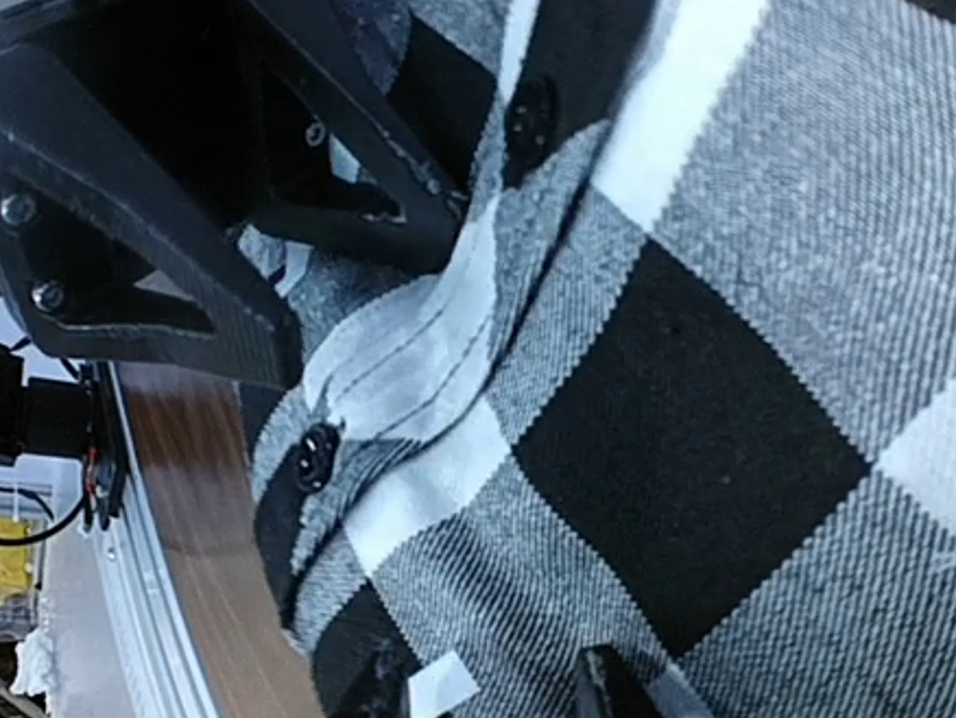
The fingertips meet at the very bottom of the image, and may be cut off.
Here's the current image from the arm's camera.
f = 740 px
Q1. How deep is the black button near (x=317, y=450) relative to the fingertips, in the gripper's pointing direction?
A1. About 2.1 in

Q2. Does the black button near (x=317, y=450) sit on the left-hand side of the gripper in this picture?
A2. Yes

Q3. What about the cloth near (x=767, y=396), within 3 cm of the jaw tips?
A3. No

